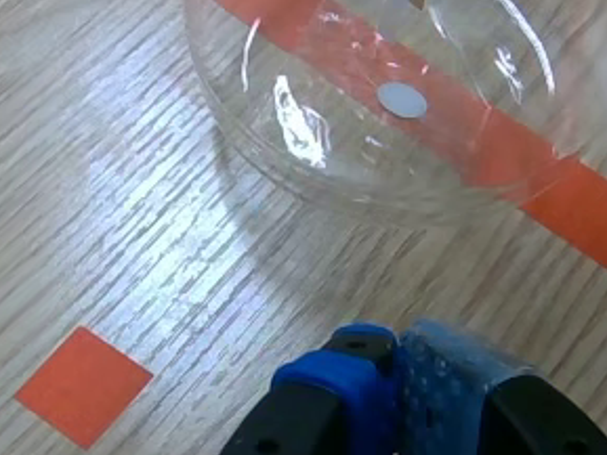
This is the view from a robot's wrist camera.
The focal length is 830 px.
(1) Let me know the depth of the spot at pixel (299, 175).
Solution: Approximately 7.4 in.
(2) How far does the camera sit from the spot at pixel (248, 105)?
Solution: Close to 7.7 in.
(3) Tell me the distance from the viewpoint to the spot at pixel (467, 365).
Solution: 4.2 in or so.
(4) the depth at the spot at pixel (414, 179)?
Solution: Estimated at 7.4 in.
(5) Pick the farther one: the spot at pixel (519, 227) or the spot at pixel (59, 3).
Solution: I think the spot at pixel (59, 3).
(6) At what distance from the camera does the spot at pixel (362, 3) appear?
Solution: 8.4 in from the camera.
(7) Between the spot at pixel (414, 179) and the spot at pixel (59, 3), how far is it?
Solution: approx 4.0 in
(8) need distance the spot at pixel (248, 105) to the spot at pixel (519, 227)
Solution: About 2.7 in, straight-line.
